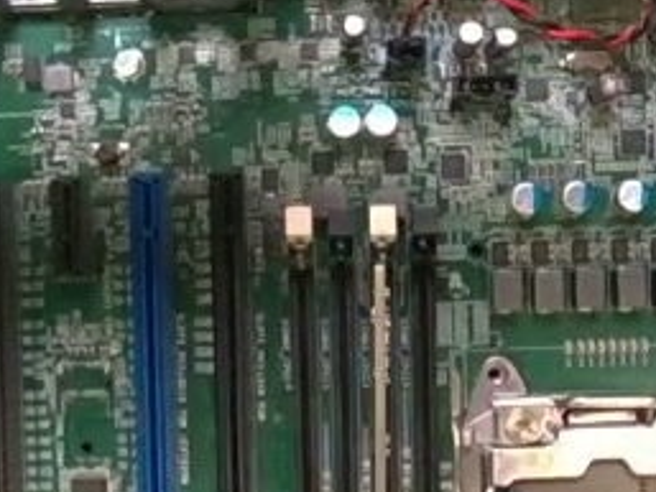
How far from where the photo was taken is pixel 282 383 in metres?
0.260

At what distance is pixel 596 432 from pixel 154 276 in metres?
0.119

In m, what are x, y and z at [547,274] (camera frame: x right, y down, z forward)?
(0.055, 0.007, 0.254)

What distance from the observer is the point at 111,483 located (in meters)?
0.259

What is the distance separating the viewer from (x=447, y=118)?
0.263 metres

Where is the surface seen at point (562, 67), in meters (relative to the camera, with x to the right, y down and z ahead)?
(0.060, -0.046, 0.263)

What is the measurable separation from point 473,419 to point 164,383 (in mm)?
80

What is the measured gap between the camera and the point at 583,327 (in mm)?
260

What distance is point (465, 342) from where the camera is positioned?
26.0cm

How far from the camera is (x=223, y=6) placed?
0.262m

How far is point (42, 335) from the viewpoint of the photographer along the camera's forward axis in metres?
0.261

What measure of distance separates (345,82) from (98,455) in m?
0.117

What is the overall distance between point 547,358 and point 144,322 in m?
0.104

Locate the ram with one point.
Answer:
(381, 460)

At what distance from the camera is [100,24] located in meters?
0.266
